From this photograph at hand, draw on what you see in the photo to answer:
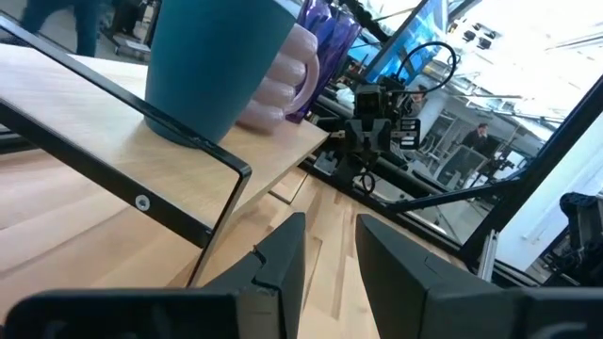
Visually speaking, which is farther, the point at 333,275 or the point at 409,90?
the point at 409,90

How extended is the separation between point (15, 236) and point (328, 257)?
0.974 feet

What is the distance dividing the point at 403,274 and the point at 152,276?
0.223 metres

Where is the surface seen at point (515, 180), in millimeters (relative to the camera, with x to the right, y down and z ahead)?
(491, 18, 701)

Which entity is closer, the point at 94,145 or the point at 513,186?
the point at 94,145

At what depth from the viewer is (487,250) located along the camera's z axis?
648 millimetres

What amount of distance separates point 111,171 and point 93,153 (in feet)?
0.048

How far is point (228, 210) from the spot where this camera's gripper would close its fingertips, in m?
0.060

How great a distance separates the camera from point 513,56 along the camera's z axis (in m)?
3.650

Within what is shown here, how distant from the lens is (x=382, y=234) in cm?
8.6

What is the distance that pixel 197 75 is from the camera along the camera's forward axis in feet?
0.587

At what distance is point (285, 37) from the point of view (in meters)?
0.196

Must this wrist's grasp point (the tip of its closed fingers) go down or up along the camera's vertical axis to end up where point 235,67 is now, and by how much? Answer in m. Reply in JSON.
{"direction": "up", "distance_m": 0.082}

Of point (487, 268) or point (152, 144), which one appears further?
point (487, 268)

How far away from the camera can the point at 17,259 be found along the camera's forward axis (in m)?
0.195

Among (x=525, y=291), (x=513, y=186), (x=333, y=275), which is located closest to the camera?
(x=525, y=291)

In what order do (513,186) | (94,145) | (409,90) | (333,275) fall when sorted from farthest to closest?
(513,186) > (409,90) > (333,275) > (94,145)

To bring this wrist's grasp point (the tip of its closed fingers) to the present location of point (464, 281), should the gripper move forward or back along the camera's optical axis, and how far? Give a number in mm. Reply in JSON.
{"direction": "back", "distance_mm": 49}

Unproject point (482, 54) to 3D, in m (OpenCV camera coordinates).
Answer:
(2.231, -1.477, 3.772)

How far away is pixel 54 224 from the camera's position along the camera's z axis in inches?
8.92

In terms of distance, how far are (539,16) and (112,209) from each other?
4.698 meters

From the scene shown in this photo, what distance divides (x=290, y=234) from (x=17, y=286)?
0.665 feet

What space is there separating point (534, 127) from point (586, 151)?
844 millimetres

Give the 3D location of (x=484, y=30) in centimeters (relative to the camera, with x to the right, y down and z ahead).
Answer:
(222.4, -174.6, 371.6)

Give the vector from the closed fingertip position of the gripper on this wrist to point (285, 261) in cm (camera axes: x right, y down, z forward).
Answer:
(-1.4, 0.1, -4.0)

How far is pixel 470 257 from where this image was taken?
731 millimetres

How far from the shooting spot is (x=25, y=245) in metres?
0.205
